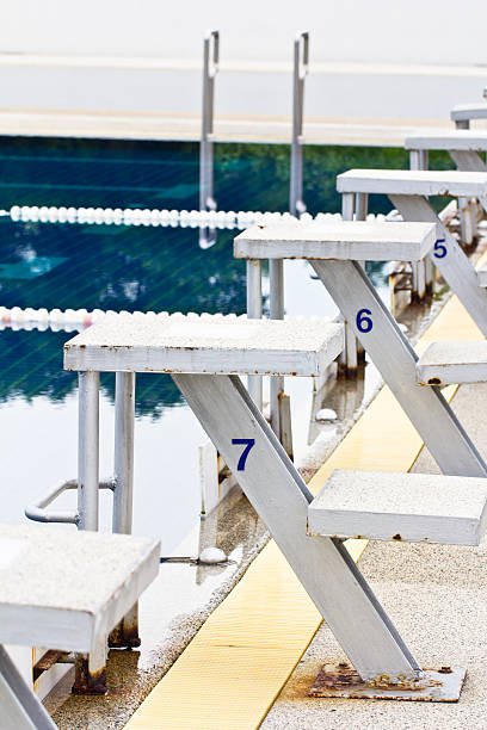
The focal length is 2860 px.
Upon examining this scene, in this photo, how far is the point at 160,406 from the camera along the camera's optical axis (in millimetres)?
10311

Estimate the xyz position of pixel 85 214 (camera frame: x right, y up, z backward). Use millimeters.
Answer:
(-1039, 992, -18801)

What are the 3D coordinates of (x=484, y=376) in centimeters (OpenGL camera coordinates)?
(61, -3, -727)

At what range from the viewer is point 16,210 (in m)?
19.2

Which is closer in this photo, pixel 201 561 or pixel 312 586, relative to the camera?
pixel 312 586

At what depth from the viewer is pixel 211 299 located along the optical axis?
14024 millimetres

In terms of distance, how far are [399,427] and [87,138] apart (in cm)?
1664

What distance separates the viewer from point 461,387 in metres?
10.0

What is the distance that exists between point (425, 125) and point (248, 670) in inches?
806

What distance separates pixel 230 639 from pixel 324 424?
3.56 metres

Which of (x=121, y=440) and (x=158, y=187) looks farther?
(x=158, y=187)

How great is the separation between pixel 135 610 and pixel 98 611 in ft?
9.23

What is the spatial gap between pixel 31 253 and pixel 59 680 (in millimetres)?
11353

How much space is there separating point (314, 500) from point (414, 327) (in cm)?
654

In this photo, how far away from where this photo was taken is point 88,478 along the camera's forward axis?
5.16 m

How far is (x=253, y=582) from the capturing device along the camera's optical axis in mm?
6434

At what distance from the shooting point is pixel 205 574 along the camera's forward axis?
6.61m

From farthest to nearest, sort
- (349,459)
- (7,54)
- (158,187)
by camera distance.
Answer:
1. (7,54)
2. (158,187)
3. (349,459)

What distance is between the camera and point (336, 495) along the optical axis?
17.3ft

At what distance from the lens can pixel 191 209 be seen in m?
19.6

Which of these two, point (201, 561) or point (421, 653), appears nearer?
point (421, 653)

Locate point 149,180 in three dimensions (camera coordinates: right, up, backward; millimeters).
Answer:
(-721, 1419, -22016)

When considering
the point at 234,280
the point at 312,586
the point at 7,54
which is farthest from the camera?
the point at 7,54
